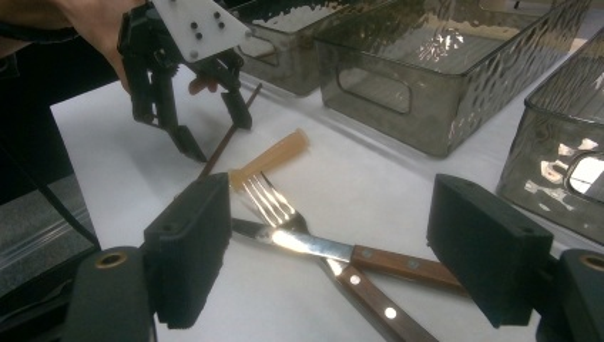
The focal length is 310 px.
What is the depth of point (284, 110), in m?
0.35
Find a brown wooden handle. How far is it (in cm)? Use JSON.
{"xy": [416, 268], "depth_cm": 18.2}
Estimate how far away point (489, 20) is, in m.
0.40
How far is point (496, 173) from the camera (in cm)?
23.9
